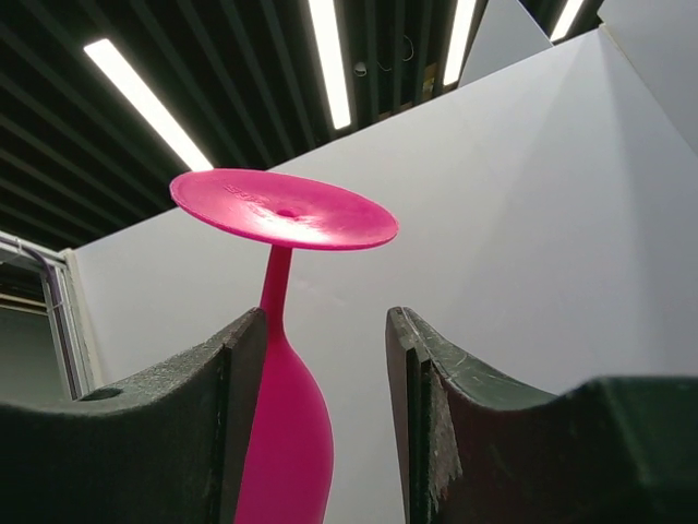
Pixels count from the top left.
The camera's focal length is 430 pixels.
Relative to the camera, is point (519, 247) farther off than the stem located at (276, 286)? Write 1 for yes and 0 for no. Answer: 1
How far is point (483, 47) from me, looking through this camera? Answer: Approx. 108.2 cm
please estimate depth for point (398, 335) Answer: Approx. 11.8 cm
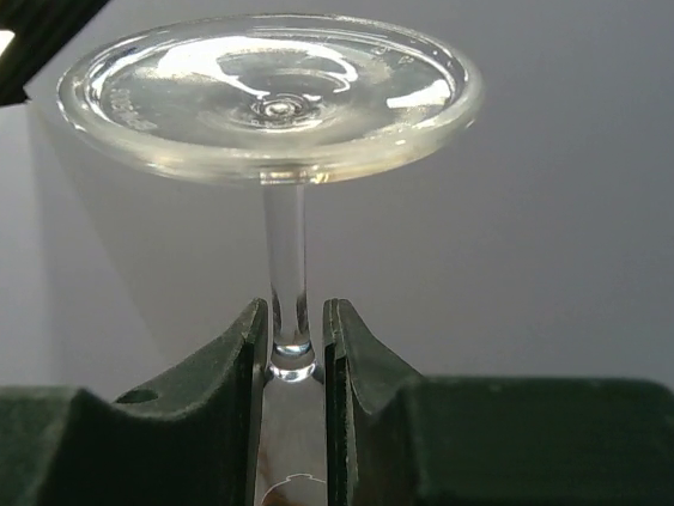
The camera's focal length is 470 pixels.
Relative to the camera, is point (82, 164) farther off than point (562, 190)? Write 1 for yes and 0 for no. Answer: 1
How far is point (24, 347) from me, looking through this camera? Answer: Approx. 74.5 cm
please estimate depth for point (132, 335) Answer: Approx. 88.6 cm
